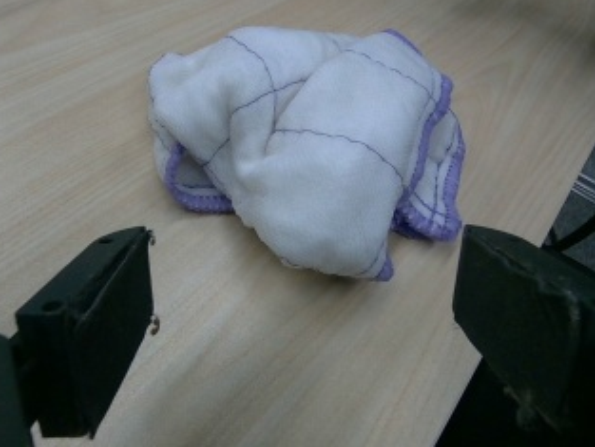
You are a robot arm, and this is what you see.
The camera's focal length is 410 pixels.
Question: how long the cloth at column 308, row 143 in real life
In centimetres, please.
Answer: 13.3 centimetres or so.

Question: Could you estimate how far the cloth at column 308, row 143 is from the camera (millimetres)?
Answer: It's roughly 132 millimetres from the lens.

